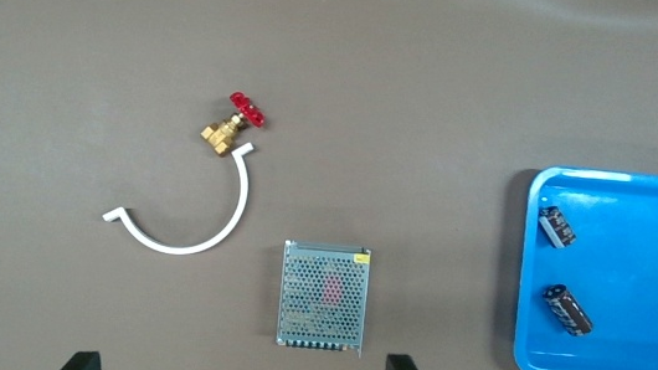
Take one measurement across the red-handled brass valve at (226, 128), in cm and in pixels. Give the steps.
Physical size ≈ 7.0 cm
Endpoints: (210, 144), (253, 104)
Size in the image = √((253 - 210)² + (144 - 104)²) = 59 px
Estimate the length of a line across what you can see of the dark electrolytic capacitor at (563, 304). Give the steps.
Physical size ≈ 6.9 cm
Endpoints: (551, 287), (585, 335)
Size in the image = √((585 - 551)² + (335 - 287)²) = 59 px
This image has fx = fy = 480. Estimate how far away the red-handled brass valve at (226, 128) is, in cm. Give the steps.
Distance from the camera = focal length · physical size / size in the image = 480 · 7.0 / 59 = 56.9 cm
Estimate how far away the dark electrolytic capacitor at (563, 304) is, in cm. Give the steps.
Distance from the camera = focal length · physical size / size in the image = 480 · 6.9 / 59 = 56.1 cm
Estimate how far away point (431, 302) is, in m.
0.611
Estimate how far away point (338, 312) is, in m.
0.568
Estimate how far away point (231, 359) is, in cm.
60.1
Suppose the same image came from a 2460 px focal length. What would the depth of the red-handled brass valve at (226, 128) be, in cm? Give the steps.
Distance from the camera = focal length · physical size / size in the image = 2460 · 7.0 / 59 = 291.9 cm
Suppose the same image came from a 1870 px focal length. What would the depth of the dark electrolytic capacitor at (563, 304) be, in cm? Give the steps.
Distance from the camera = focal length · physical size / size in the image = 1870 · 6.9 / 59 = 218.7 cm
